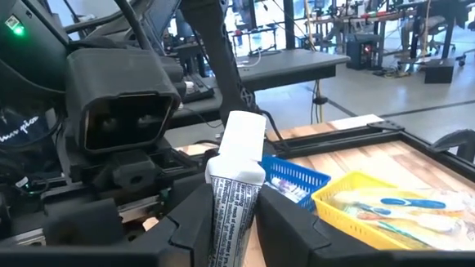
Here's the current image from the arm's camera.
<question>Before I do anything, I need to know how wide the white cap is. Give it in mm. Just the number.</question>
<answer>16</answer>
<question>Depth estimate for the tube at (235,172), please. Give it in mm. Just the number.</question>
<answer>97</answer>
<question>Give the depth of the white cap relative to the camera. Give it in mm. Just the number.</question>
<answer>107</answer>
